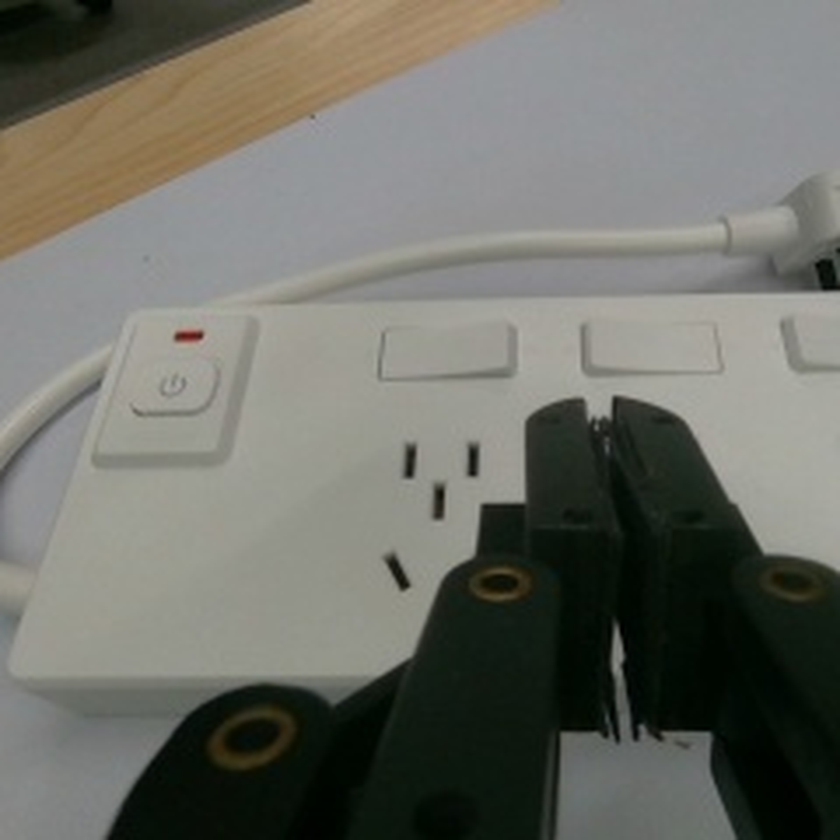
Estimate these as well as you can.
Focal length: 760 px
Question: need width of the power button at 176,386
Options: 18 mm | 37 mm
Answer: 18 mm

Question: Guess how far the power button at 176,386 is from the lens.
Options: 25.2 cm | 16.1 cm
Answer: 16.1 cm

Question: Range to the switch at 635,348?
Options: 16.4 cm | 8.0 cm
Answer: 16.4 cm

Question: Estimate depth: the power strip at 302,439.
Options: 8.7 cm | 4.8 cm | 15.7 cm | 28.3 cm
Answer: 15.7 cm

